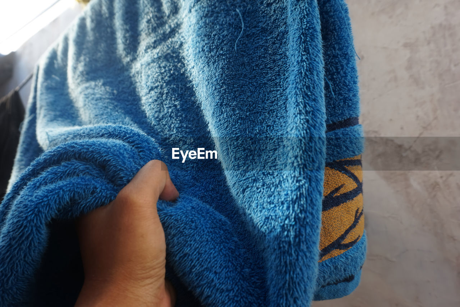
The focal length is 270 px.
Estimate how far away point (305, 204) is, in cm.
21.1
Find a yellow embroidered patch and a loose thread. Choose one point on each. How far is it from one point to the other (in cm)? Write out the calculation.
Yellow embroidered patch: at (341, 207), depth: about 26.6 cm
Loose thread: at (241, 29), depth: about 26.4 cm
Difference in the image plane: about 20.1 cm
Depth difference = 26.6 - 26.4 = 0.2 cm
Straight-line distance = sqrt(difference in the image plane^2 + depth difference^2) = sqrt(20.1^2 + 0.2^2) = 20.1 cm
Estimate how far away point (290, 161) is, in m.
0.22
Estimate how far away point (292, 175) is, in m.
0.22
